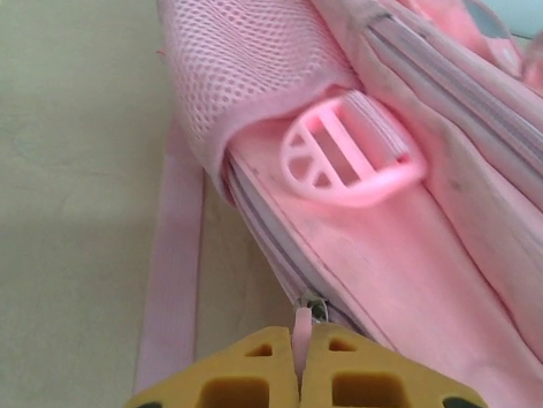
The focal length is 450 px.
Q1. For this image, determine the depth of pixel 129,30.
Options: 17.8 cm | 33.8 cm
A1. 33.8 cm

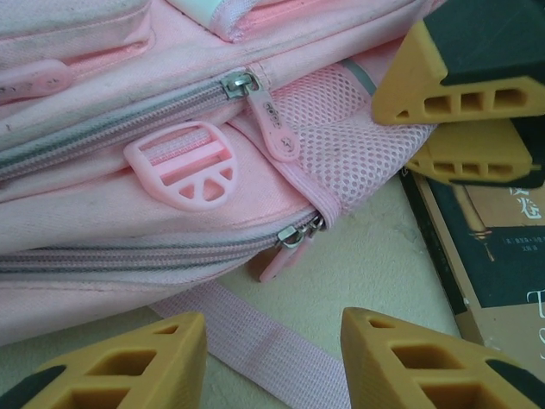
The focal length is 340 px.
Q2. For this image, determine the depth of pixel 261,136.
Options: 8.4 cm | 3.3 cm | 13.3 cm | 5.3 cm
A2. 13.3 cm

